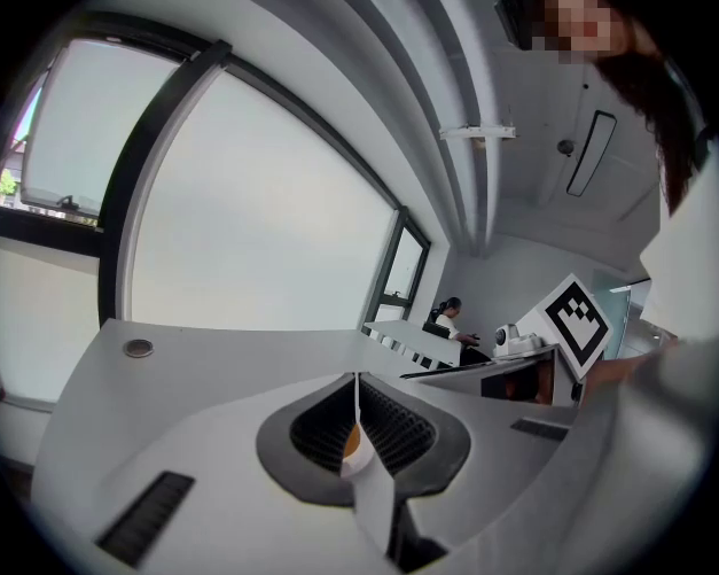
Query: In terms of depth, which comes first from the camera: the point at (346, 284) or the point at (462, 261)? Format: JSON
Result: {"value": "point at (346, 284)"}
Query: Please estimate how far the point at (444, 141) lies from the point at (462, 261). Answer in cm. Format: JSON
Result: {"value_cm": 213.5}
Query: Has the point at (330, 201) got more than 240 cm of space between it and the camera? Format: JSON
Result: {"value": false}
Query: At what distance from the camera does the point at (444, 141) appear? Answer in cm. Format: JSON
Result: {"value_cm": 95.4}
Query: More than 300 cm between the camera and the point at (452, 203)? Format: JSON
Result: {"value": false}
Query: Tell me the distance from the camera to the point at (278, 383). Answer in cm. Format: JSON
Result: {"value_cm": 30.3}
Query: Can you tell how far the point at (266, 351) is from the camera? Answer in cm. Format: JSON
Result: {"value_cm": 39.7}
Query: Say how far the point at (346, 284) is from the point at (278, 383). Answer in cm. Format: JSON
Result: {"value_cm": 101.5}
